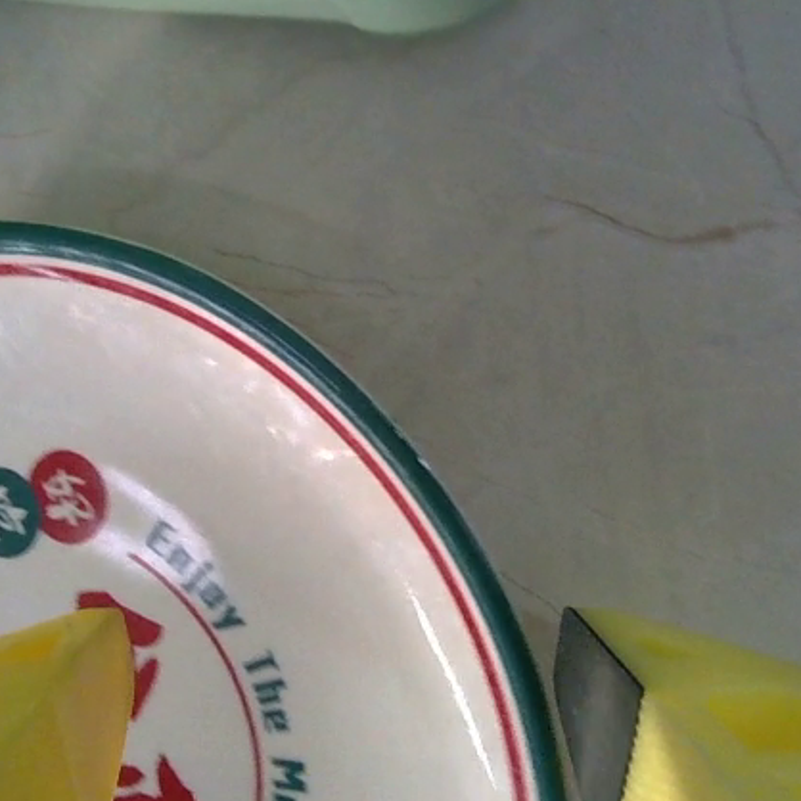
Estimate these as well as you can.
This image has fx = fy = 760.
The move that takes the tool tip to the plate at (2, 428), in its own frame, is 6.2 centimetres left, 0.1 centimetres up and 5.0 centimetres forward.
